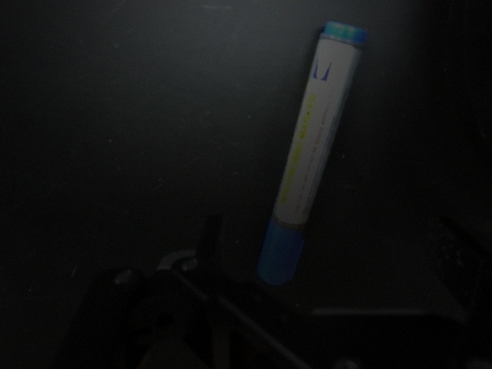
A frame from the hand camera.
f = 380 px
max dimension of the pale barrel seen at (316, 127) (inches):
5
